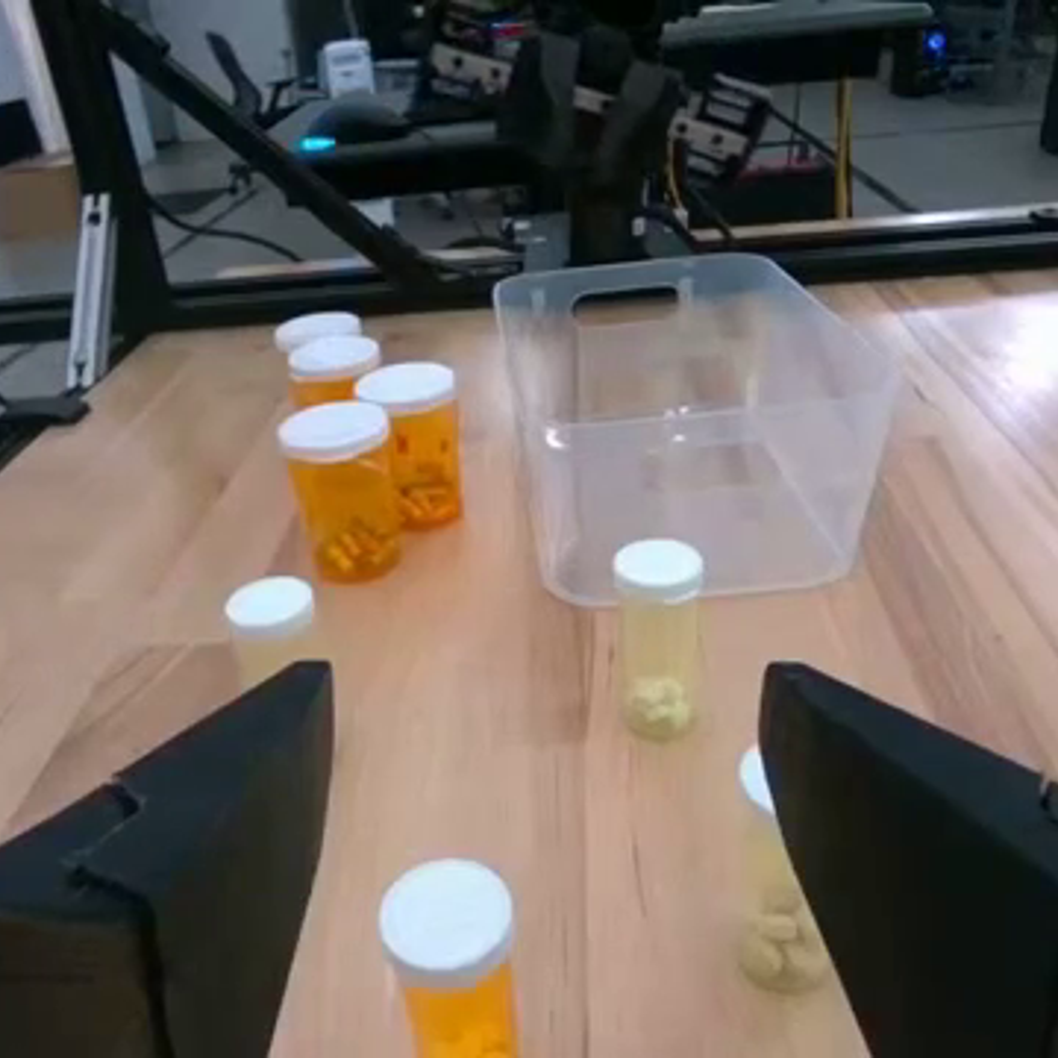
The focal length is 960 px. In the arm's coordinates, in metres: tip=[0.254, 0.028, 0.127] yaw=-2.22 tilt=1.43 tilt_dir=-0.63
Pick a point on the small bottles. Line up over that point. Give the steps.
Small bottles: at (656, 636)
Going straight down, the gripper lands: below the image
Offset right in the image ≈ 0.034 m
Offset up in the image ≈ 0.147 m
Image right, in the arm's axes = (cos(yaw), sin(yaw)) = (cos(-2.22), sin(-2.22)) = (-0.605, -0.797)
Image up, in the arm's axes = (-sin(yaw), cos(yaw)) = (0.797, -0.605)
Move = offset right × image right + offset up × image up = 0.034 × (-0.605, -0.797) + 0.147 × (0.797, -0.605) = (0.097, -0.116) m
Goal = tip + move = (0.254, 0.028) + (0.097, -0.116) = (0.351, -0.088) m
Length of the move = √(0.097² + (-0.116)²) = 0.151 m
Lined up before moving (within 0.02 m)? 0.151 ≥ 0.02, so no
